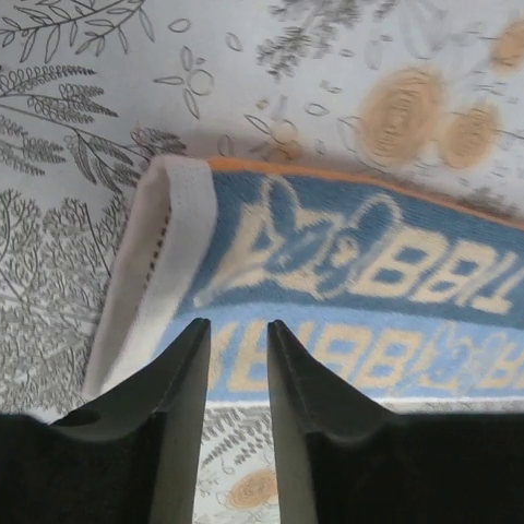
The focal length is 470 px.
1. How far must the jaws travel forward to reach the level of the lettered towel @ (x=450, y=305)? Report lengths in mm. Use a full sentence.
The axial distance from the jaws to the lettered towel @ (x=450, y=305) is 67mm.
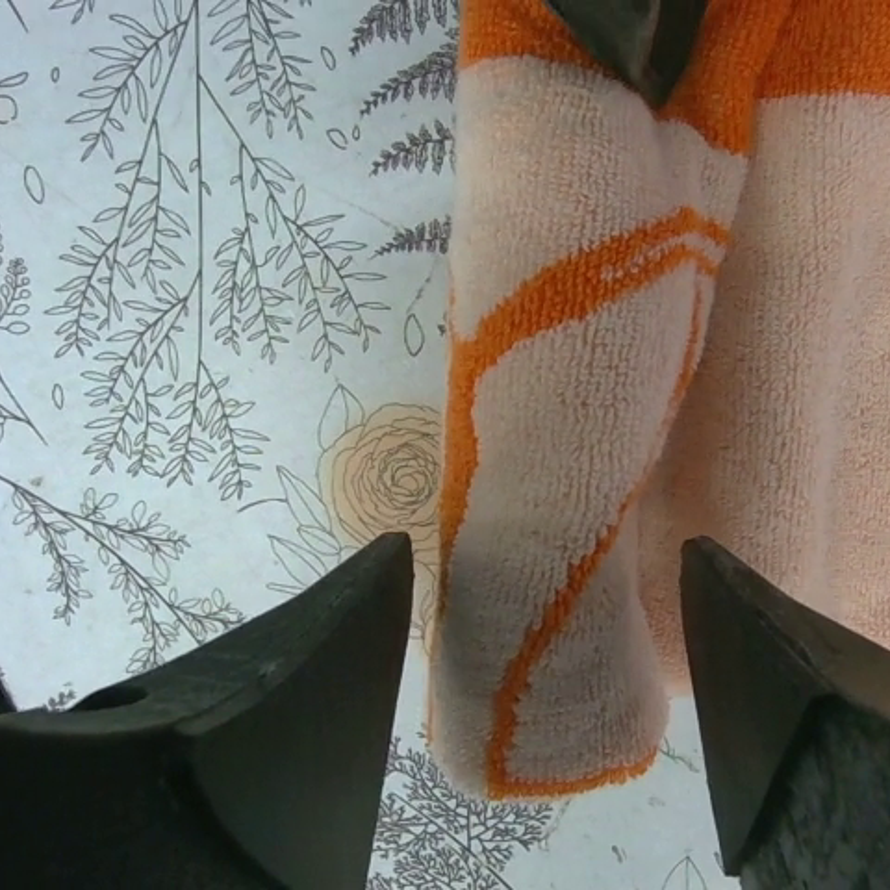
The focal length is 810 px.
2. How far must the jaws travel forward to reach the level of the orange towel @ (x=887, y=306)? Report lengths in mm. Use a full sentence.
The axial distance from the jaws to the orange towel @ (x=887, y=306) is 52mm.
